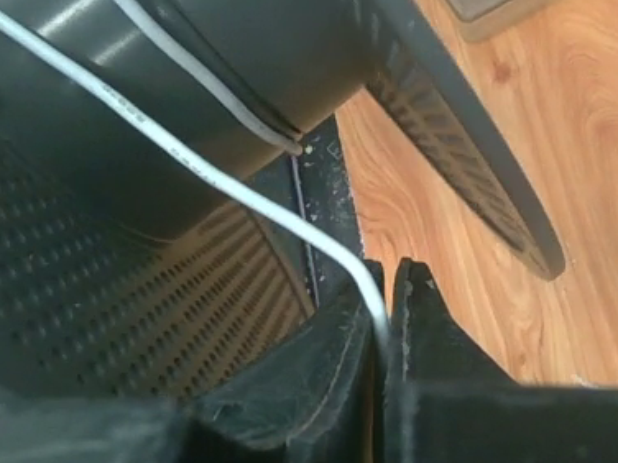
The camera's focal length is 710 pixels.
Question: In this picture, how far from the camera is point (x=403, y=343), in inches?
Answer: 3.8 inches

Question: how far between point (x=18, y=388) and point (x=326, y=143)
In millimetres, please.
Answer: 399 millimetres

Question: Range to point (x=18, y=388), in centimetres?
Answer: 10.7 centimetres

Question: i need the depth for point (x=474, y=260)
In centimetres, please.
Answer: 40.7 centimetres

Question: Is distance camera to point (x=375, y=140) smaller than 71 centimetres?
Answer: yes

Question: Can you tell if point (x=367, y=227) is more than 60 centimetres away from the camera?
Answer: no

